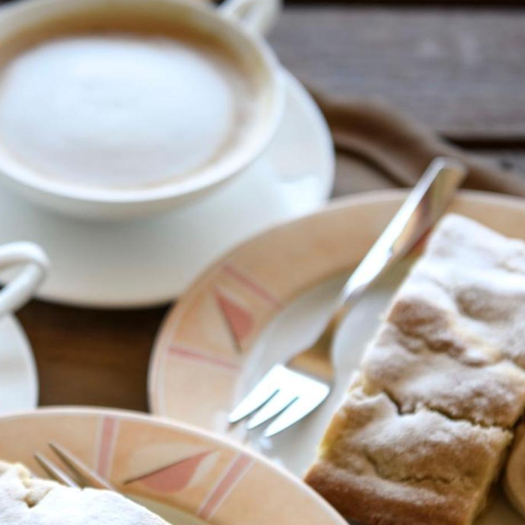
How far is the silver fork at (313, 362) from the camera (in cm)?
61.7
